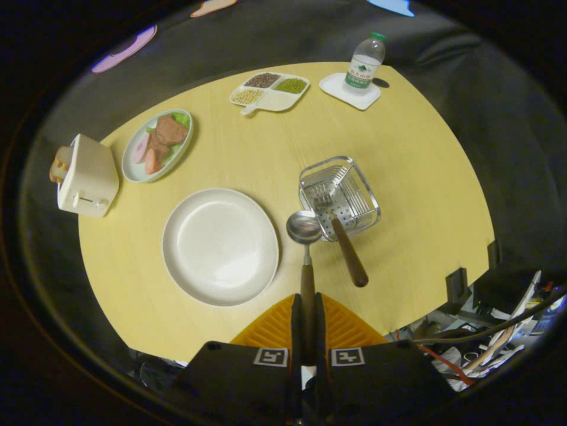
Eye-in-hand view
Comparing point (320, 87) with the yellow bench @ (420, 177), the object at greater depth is point (320, 87).
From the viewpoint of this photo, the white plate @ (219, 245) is 30.6 cm away.
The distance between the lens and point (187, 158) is 35.5 cm.
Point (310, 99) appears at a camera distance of 36.8 cm.
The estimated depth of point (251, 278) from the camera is 29.0 cm.
